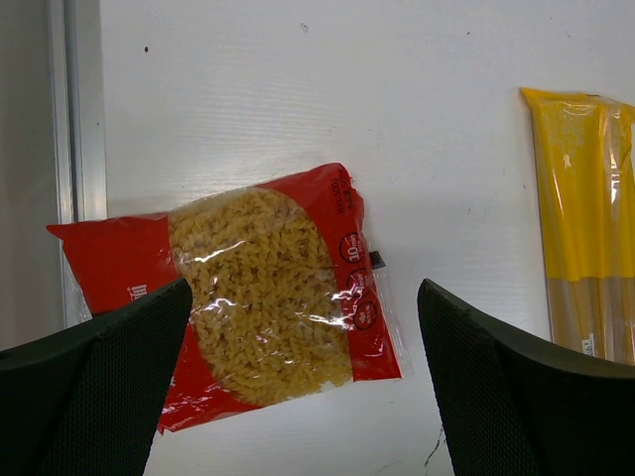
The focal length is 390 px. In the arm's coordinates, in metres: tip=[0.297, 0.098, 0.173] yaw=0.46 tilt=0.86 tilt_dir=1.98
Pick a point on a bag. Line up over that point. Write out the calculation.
Bag: pixel (288, 319)
Spot straight below the gripper: (300, 261)
Error right in the image ≈ -0.007 m
Error up in the image ≈ -0.042 m
Image right, in the arm's axes = (cos(yaw), sin(yaw)) = (cos(0.46), sin(0.46)) = (0.896, 0.444)
Image up, in the arm's axes = (-sin(yaw), cos(yaw)) = (-0.444, 0.896)
Move = error right × image right + error up × image up = -0.007 × (0.896, 0.444) + (-0.042) × (-0.444, 0.896) = (0.012, -0.041) m
New position = tip + move = (0.297, 0.098) + (0.012, -0.041) = (0.309, 0.057) m
Length of the move = √(0.012² + (-0.041)²) = 0.043 m
Lined up already (within 0.02 m)? 0.043 ≥ 0.02, so no
